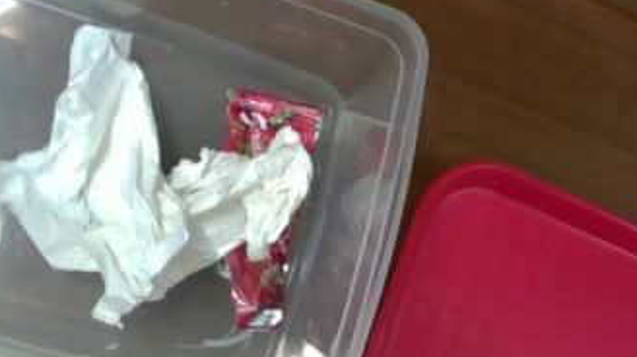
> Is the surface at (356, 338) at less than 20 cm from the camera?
no
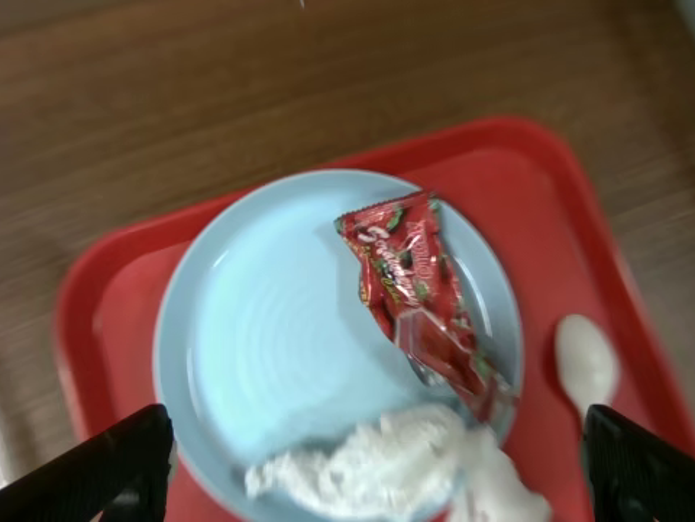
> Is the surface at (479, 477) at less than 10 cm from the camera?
no
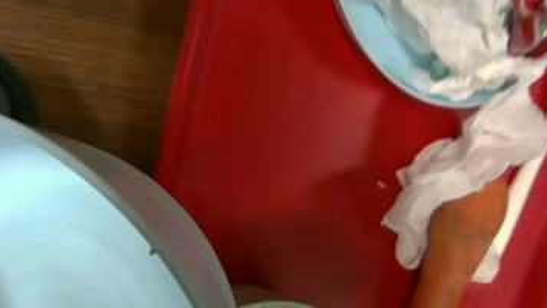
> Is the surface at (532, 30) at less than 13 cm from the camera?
no
